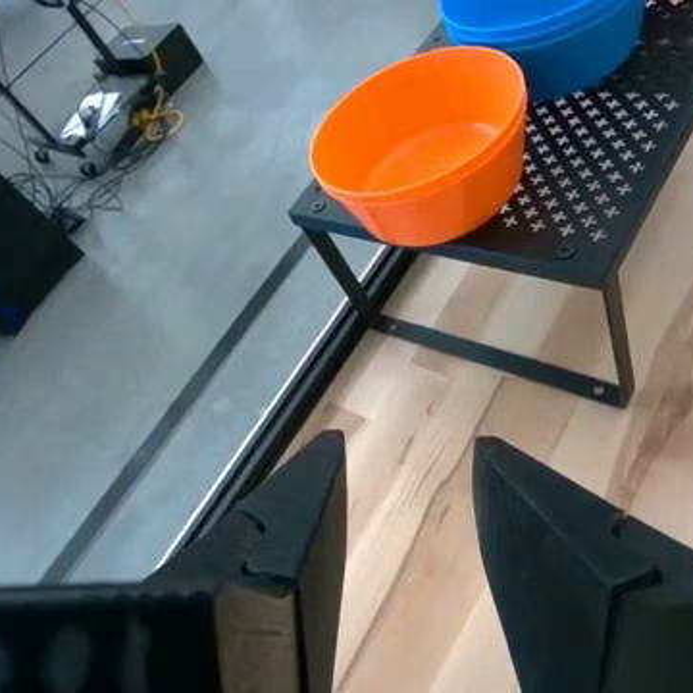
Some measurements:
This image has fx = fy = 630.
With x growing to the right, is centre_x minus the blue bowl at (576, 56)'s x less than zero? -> yes
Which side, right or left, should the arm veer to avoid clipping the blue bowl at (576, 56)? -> left
